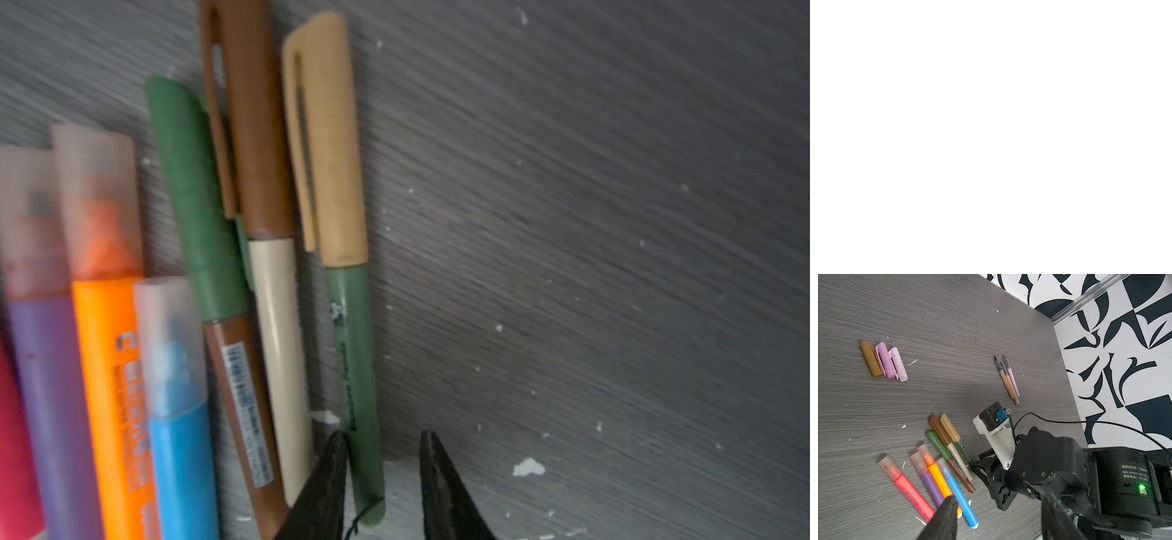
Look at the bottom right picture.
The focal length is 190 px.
| finger-to-thick markers at pixel (932, 483) gap | 251 millimetres |
